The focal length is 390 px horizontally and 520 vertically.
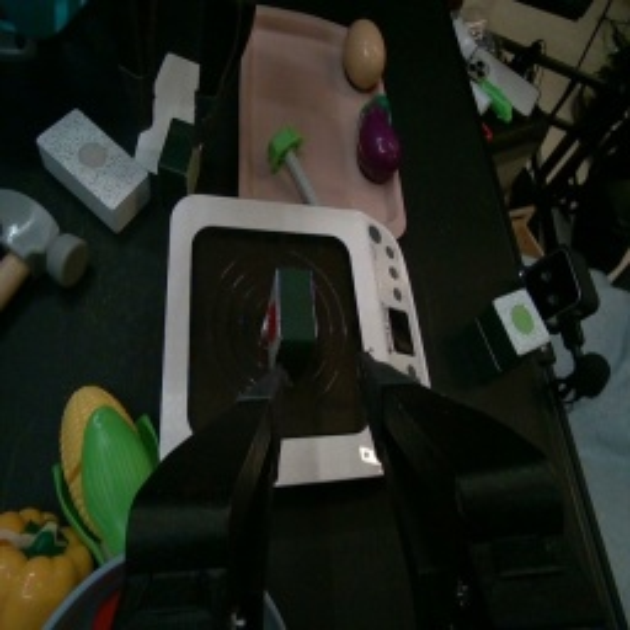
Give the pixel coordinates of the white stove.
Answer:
(217, 394)

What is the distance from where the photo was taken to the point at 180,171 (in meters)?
0.272

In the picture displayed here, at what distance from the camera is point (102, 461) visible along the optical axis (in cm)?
19.4
